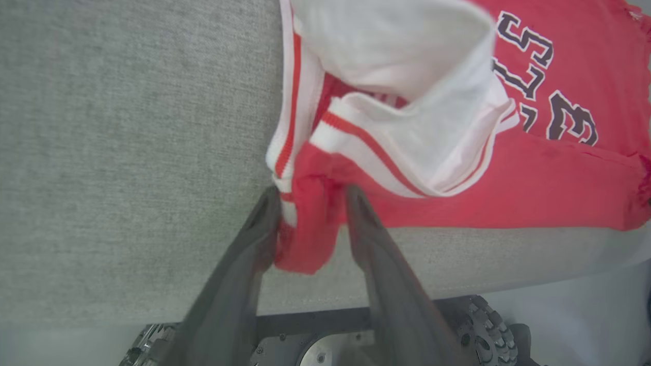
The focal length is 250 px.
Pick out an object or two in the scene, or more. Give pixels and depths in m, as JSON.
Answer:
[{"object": "garment", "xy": [510, 167], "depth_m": 0.179}]

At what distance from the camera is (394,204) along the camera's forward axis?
0.14 metres

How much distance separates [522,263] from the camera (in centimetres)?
21.5

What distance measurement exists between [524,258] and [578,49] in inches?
7.34

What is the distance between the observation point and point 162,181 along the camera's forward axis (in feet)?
0.35

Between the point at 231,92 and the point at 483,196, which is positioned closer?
the point at 231,92

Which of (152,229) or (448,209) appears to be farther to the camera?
(448,209)

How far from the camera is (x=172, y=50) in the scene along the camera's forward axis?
0.10 metres

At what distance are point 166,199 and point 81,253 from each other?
0.04m

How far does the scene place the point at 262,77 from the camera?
4.51 inches

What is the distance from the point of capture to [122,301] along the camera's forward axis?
11.0 cm

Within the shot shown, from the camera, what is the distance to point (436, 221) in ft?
0.54

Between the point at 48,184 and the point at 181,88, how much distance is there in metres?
0.06

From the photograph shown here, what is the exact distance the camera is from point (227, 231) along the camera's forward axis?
0.12 m

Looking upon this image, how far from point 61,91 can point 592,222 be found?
401mm

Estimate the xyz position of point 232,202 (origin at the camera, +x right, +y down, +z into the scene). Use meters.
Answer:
(-0.044, 0.009, 0.119)

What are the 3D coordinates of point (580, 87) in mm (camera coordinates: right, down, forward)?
(218, -81, 205)

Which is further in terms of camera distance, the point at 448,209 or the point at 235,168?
the point at 448,209
